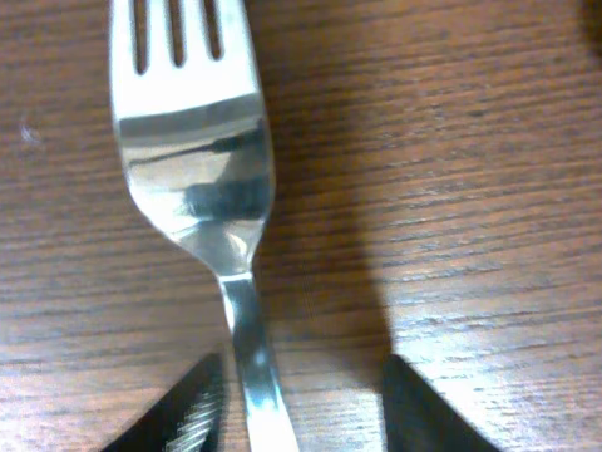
Distance from camera: which is greater, pixel (196, 188) or pixel (309, 369)?
pixel (309, 369)
I need the actual distance from pixel (196, 188) to pixel (123, 382), not the on-screen one. (Unit: millimeters) Leave out the unit.
58
What's the z-distance of pixel (123, 382) from the camera? (Unit: millimeters) Leave out the unit.
99
Given 200 millimeters, is pixel (528, 408) nearer the camera than that? Yes or no?
yes
Camera distance of pixel (287, 70)? (Unit: millimeters) Leave out the unit.
83
